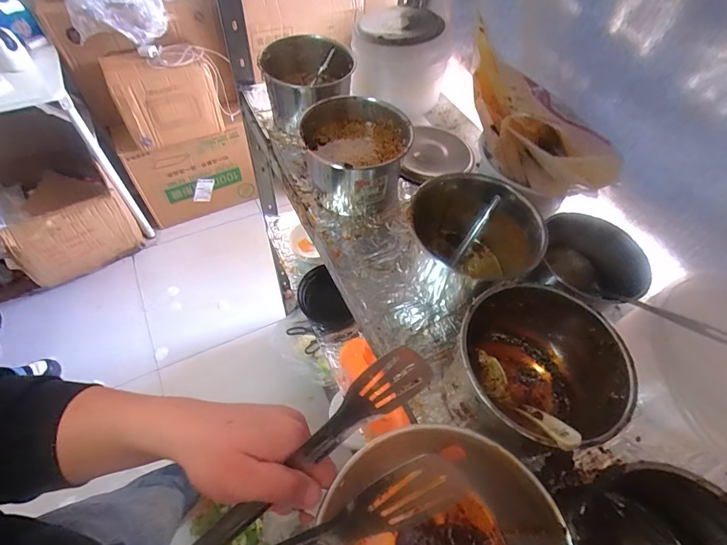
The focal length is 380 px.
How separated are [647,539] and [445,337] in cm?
25.2

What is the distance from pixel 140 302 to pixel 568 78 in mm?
1588

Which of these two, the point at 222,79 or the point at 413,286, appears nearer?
the point at 413,286

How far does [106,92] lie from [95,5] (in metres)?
0.237

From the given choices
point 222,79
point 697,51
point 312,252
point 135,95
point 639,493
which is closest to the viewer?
point 639,493

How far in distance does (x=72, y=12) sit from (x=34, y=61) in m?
0.183

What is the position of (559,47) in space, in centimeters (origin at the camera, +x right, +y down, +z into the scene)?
(26.7, -30.7, 52.2)

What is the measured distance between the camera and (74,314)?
147.1 cm

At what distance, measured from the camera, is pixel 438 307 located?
1.581 feet

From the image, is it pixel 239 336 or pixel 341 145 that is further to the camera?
pixel 239 336

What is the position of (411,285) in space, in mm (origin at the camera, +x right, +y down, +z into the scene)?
(63, 17, 497)

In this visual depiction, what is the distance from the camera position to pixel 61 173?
1.539 metres

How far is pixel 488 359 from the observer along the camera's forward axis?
440mm

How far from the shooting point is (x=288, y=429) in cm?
28.0

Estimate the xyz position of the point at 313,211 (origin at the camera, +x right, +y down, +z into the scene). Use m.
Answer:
(-0.073, -0.090, 0.560)

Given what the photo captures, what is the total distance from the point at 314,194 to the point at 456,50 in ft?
1.356

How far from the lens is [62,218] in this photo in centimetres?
127.6

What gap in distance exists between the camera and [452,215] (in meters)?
0.523

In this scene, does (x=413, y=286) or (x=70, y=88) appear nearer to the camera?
(x=413, y=286)

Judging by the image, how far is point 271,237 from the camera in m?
1.007

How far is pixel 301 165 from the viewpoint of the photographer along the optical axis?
2.000 ft

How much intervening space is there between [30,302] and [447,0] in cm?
172.2

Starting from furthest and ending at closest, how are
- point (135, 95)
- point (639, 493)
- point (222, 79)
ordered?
point (222, 79) > point (135, 95) > point (639, 493)
